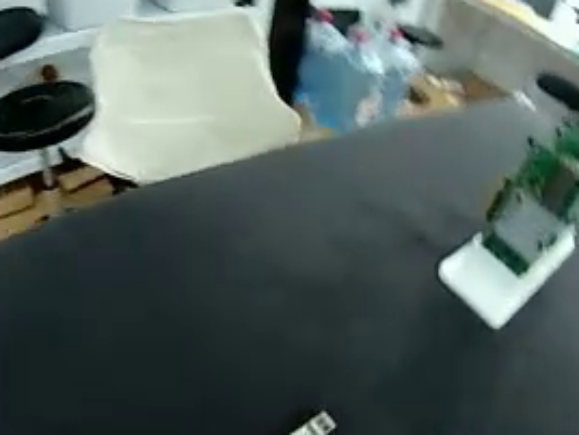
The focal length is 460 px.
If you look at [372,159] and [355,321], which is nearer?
[355,321]

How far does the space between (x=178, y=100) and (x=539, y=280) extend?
3.596 feet

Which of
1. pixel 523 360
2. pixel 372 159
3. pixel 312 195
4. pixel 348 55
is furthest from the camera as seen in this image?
pixel 348 55

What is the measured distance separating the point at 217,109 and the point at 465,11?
2.635 metres

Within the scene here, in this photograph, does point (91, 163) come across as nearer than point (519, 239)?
No

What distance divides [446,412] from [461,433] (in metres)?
0.020

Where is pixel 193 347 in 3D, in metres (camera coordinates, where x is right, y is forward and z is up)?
(-0.067, 0.303, -0.090)

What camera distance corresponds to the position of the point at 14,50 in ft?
3.236

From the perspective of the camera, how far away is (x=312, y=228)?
42.4 centimetres

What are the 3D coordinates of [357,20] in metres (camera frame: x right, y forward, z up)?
(0.412, 2.566, 1.205)

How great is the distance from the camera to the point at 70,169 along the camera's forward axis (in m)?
1.503

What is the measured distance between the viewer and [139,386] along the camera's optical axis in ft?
0.892

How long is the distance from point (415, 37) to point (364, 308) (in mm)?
2412

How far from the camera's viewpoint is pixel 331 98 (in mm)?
2104

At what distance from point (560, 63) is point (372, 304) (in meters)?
3.252

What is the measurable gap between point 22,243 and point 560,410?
1.592ft

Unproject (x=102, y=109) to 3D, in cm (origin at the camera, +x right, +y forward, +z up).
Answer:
(-48.9, 112.0, 30.2)

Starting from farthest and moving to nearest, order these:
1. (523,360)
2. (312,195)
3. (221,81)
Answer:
1. (221,81)
2. (312,195)
3. (523,360)

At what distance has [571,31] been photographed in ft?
8.696

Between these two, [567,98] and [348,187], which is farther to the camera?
[567,98]

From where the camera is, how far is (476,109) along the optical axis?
0.768m

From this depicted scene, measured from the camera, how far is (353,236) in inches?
16.78

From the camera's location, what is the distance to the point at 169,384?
0.277m
